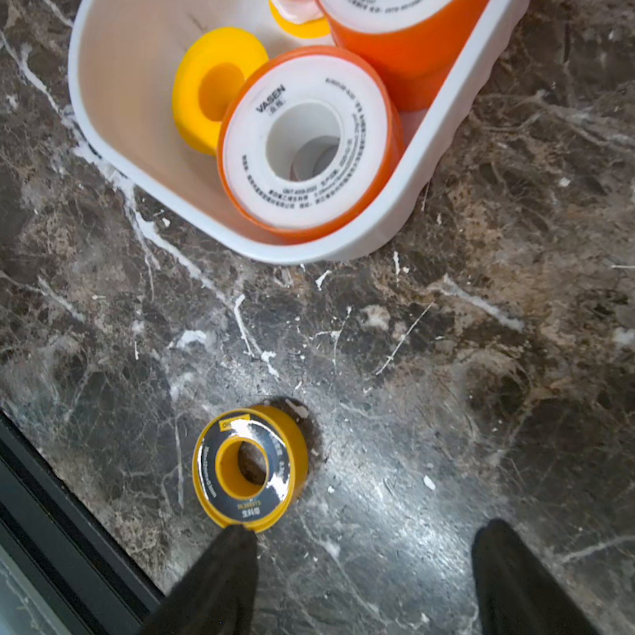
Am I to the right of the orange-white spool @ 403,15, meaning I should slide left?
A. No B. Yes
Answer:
A.
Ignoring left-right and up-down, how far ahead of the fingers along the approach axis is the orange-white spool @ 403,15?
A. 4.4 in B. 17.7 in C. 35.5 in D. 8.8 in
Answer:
A.
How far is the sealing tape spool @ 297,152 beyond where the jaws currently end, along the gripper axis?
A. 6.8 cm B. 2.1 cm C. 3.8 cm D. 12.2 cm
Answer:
D.
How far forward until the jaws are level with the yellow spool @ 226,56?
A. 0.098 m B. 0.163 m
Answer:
B.
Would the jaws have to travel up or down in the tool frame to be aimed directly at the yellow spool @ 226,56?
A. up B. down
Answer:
A.
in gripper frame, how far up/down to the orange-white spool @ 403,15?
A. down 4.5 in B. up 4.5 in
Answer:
B.
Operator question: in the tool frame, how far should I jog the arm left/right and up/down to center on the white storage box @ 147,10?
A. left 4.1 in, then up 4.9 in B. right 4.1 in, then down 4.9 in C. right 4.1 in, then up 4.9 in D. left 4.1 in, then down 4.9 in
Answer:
A.
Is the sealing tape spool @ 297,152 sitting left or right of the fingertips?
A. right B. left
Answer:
B.
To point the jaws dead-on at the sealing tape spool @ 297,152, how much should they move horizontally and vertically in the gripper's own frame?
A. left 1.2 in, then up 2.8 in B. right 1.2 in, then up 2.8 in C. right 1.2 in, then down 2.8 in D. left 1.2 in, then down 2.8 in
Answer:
A.
